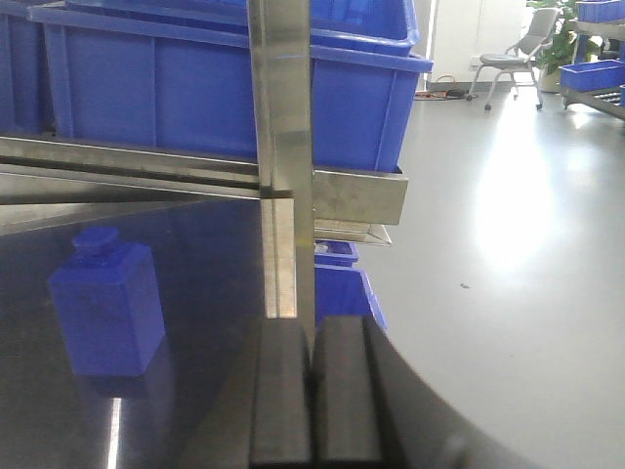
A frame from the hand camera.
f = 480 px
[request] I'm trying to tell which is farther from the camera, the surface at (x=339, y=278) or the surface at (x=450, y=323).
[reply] The surface at (x=450, y=323), by depth.
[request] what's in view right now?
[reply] A metal rack with big blue bins, a small blue box-like item with a rounded top on a dark surface at left, dark gripper fingers at the bottom, and a shiny grey floor with a chair in the back.
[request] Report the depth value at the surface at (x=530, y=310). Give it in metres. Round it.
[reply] Roughly 1.5 metres.
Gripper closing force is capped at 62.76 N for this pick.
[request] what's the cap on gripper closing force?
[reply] It's capped at 62.76 N.
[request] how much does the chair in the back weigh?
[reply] Can't tell the chair's weight from a photo.
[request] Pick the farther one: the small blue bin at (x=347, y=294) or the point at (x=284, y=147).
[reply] The more distant is the small blue bin.
